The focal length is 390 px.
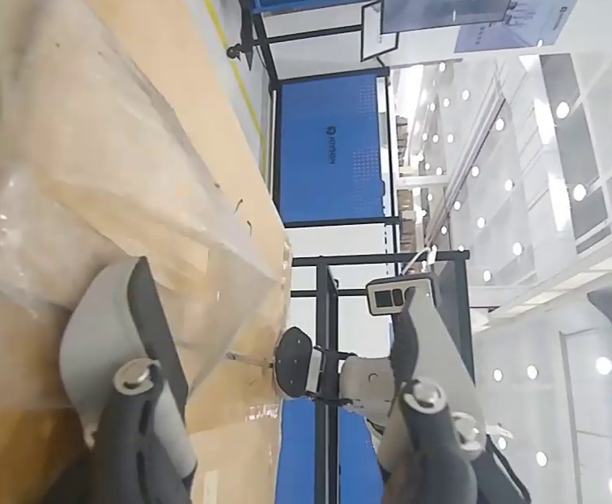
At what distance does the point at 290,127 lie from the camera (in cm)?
377.0

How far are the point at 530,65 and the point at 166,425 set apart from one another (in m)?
5.472

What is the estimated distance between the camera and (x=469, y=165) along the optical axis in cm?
548.8

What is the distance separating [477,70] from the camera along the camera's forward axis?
4.755 metres

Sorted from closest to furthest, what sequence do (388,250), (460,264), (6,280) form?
(6,280), (460,264), (388,250)

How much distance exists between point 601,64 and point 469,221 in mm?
2187

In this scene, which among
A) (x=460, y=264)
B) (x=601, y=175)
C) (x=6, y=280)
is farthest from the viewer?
(x=601, y=175)

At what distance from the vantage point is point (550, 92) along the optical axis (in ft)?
14.850

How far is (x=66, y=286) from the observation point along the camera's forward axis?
80 millimetres

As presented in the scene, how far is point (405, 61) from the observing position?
11.861ft

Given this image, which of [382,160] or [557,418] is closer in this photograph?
[382,160]

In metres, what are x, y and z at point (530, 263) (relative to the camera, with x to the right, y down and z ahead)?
(2.839, 0.144, 5.012)

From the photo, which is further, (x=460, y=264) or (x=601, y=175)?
(x=601, y=175)

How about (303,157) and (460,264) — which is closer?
(460,264)

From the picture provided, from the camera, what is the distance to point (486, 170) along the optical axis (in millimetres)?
5537

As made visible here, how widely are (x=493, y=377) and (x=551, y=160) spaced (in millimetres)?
2910

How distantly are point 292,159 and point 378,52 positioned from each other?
1.089 metres

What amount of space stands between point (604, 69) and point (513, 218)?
1844 mm

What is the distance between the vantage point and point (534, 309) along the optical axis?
5.152 m

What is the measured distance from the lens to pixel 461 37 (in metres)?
3.450

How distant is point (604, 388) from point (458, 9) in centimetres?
423.3

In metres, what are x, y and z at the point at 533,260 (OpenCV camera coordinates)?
(2.855, 0.102, 4.990)

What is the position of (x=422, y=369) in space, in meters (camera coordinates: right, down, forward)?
(0.028, 0.028, 0.092)
